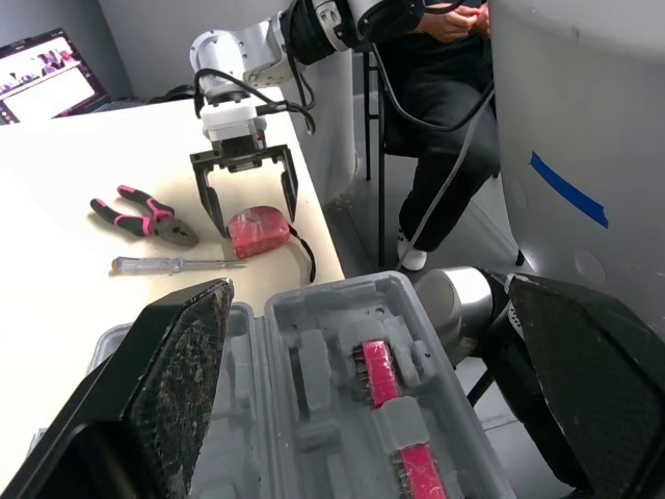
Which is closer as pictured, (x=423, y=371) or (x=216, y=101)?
(x=423, y=371)

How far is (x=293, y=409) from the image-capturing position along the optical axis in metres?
0.26

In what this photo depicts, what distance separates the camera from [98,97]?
1.00m

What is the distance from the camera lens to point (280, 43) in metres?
0.39

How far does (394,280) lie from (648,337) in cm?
26.5

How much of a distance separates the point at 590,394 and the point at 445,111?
988 mm

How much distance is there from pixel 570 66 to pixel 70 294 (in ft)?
1.34

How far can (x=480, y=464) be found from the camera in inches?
8.83

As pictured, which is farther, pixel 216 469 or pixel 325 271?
pixel 325 271

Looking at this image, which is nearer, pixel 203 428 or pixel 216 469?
pixel 203 428

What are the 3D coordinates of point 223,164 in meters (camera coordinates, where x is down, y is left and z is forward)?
(-0.081, 0.105, 0.385)

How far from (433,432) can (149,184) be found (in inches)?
16.65

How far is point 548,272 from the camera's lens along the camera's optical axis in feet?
0.77

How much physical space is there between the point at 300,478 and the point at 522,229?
0.19 meters

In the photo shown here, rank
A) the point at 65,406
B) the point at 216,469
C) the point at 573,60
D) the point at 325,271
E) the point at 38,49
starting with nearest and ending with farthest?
1. the point at 65,406
2. the point at 573,60
3. the point at 216,469
4. the point at 325,271
5. the point at 38,49

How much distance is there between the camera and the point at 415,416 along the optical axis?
0.24 meters

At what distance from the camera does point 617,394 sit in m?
0.07

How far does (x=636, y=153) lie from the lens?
0.14 metres

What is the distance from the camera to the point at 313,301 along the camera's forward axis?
0.32 metres

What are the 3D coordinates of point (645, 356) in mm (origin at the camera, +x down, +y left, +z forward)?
(16, -48, 63)

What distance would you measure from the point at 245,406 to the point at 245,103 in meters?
0.26

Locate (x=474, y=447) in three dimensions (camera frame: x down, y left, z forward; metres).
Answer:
(0.111, -0.078, 0.231)

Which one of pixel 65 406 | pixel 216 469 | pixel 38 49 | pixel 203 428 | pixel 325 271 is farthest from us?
pixel 38 49
